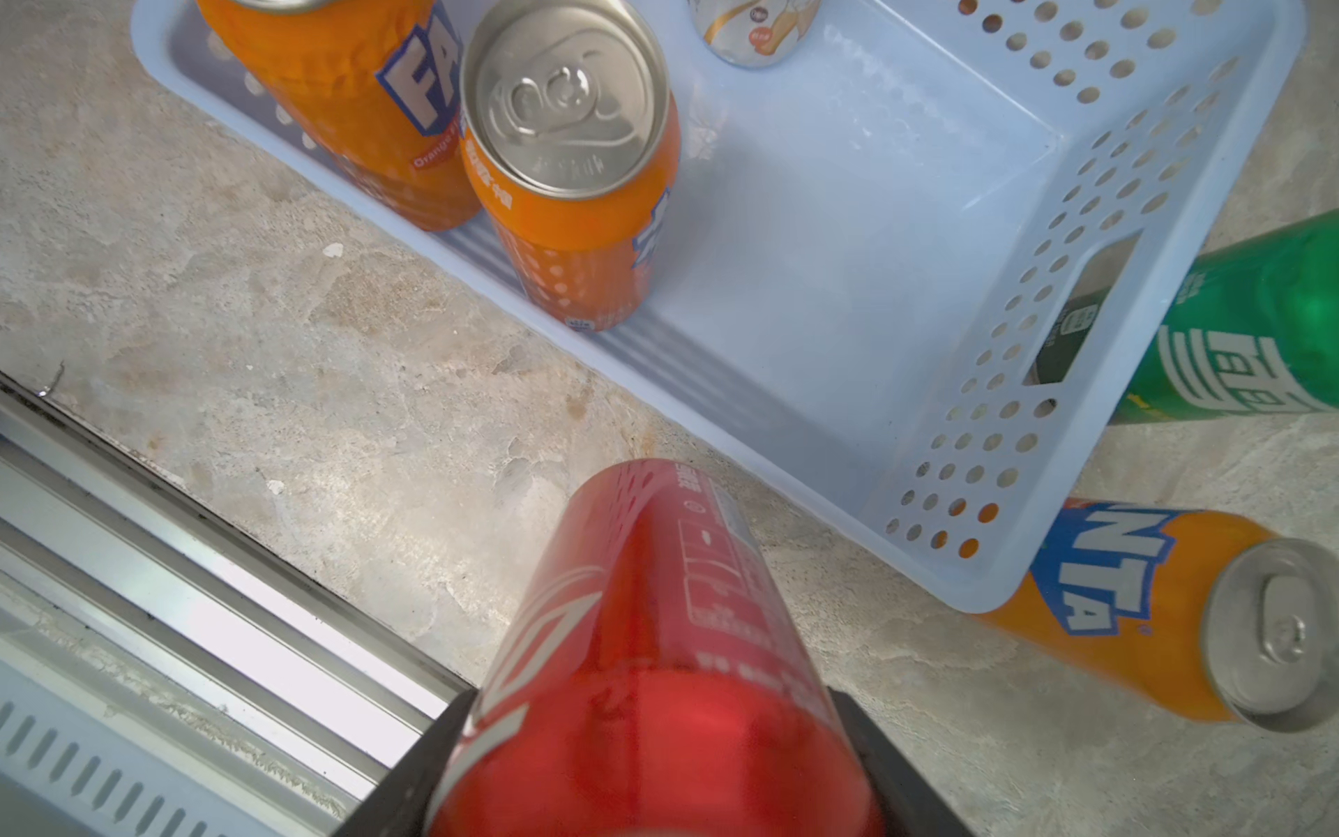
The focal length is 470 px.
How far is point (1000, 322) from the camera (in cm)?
23.0
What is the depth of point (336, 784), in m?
0.230
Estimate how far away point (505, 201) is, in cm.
13.3
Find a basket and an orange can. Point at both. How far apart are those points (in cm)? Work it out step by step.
Basket: at (973, 158), depth ≈ 25.2 cm
Orange can: at (565, 79), depth ≈ 12.7 cm
Gap in the image plane ≈ 20.4 cm
Depth gap = 25.2 − 12.7 = 12.5 cm
Distance = √(gap in the image plane² + depth gap²) = √(20.4² + 12.5²) = 23.9 cm
